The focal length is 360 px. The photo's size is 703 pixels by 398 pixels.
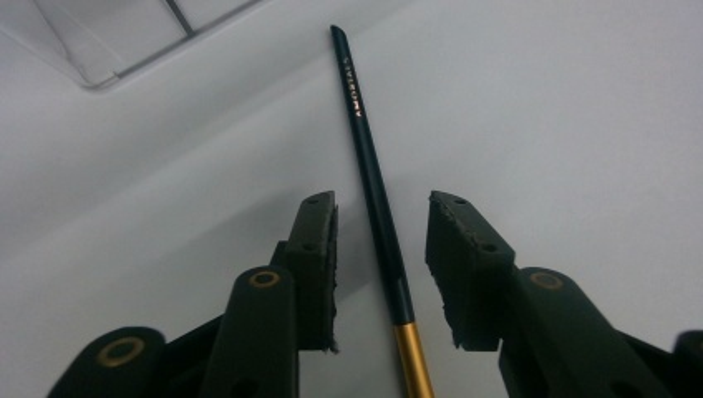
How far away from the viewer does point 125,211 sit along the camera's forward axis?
0.123 meters

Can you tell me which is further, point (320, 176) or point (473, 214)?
point (320, 176)

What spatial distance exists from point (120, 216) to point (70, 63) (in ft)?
0.171

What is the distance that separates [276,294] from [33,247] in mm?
108

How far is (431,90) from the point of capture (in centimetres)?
13.7

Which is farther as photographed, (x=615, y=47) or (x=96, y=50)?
(x=615, y=47)

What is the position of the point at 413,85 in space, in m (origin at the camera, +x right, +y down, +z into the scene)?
(0.024, -0.043, 0.137)

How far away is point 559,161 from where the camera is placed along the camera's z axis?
0.136 meters

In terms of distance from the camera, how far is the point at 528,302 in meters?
0.062

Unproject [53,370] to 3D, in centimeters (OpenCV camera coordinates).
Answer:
(-9.5, 5.5, 11.4)

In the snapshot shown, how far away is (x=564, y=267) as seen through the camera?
0.130 metres

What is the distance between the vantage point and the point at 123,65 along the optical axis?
0.127 m

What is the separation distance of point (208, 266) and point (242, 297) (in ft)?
0.216

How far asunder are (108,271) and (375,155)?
9.9 cm

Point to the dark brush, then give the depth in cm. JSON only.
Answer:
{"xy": [373, 188], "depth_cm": 12.8}

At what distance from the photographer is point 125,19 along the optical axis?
11.1 centimetres

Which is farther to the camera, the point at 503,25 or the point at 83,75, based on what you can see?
the point at 503,25

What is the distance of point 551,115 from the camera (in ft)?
0.456
